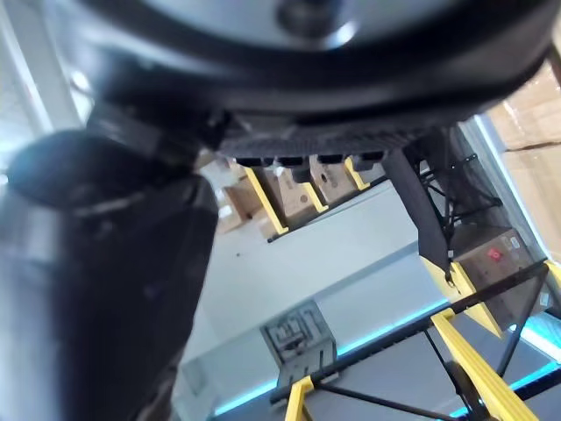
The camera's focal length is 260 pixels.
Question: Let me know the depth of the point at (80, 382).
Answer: about 4.5 cm

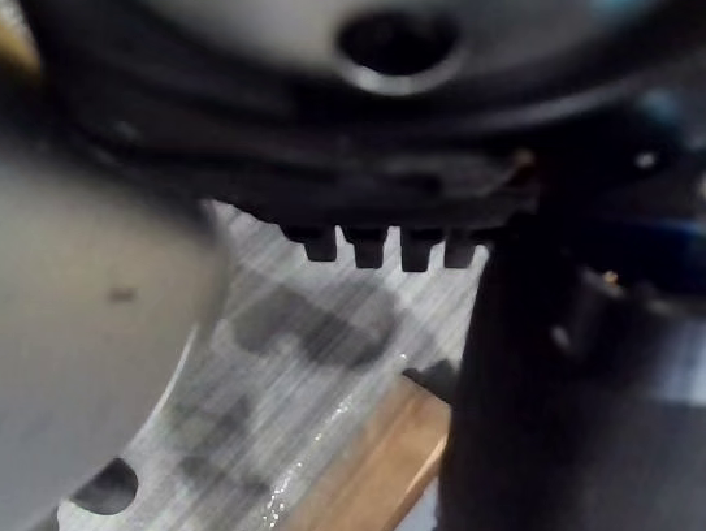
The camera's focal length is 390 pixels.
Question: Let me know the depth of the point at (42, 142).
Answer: about 6.8 cm

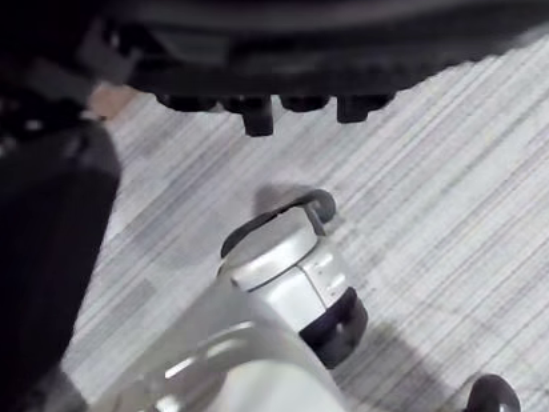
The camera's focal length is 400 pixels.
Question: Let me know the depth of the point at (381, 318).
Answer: about 66.0 cm

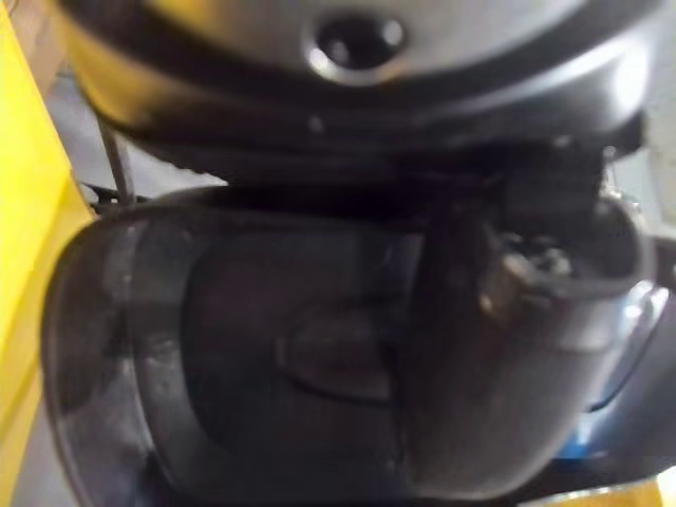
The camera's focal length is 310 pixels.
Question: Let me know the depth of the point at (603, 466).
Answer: about 11.0 cm

